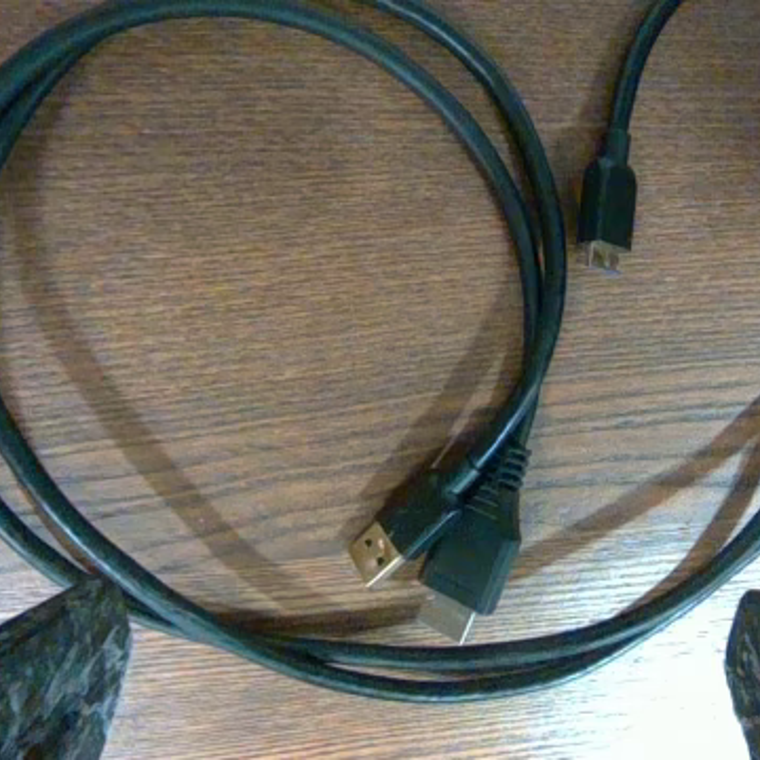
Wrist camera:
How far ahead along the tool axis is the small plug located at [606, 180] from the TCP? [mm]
Approximately 107 mm.
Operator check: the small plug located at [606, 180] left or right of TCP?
right
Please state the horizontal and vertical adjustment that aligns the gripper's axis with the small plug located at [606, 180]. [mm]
Right by 42 mm, up by 42 mm.
